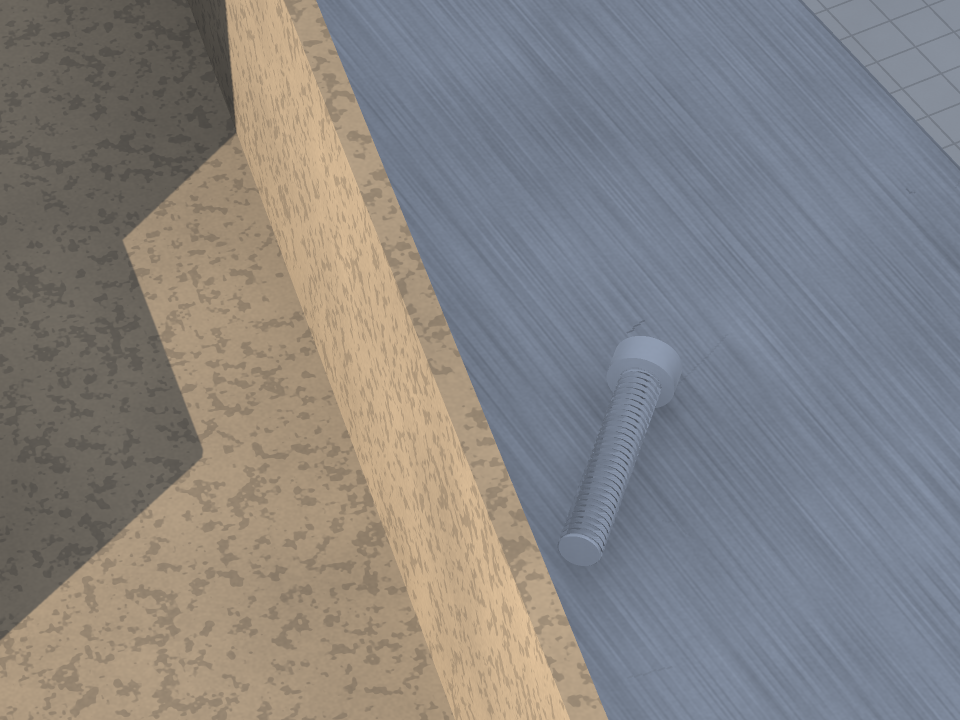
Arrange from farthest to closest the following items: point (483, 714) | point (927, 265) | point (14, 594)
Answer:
point (927, 265) → point (14, 594) → point (483, 714)

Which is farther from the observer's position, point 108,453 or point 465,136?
point 465,136

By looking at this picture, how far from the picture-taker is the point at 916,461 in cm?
71.3

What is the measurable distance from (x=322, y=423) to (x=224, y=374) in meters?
0.022

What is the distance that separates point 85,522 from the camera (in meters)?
0.701

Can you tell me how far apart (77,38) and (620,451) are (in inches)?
6.11

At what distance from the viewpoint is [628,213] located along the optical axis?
75.8 centimetres

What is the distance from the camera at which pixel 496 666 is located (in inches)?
24.53

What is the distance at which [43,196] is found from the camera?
0.758m

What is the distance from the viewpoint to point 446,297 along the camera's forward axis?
743mm

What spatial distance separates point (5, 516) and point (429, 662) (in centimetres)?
8.0

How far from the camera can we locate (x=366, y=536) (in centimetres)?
69.8

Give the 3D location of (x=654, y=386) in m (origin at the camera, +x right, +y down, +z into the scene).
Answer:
(0.031, 0.005, 0.715)

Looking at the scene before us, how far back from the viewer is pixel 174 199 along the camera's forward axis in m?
0.757

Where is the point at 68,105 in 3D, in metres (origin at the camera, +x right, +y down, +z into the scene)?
(-0.078, -0.048, 0.776)

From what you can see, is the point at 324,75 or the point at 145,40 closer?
the point at 324,75

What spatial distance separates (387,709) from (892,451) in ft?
0.349
